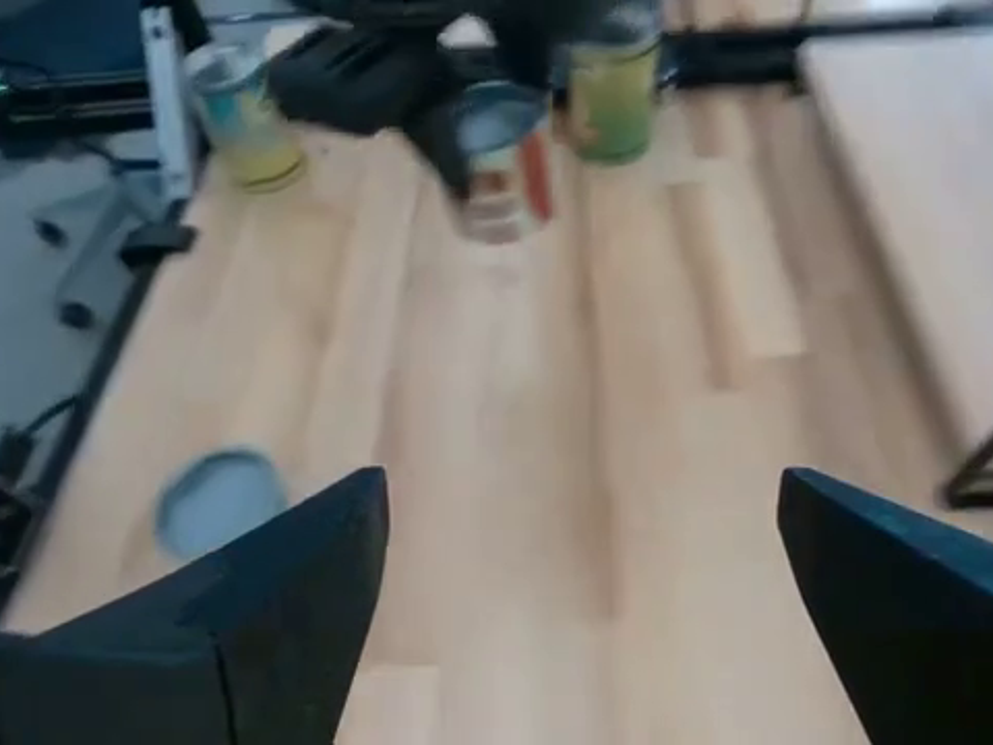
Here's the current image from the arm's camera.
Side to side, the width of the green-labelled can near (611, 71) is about 6.8 cm.
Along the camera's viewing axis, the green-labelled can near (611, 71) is 49.2 cm out.
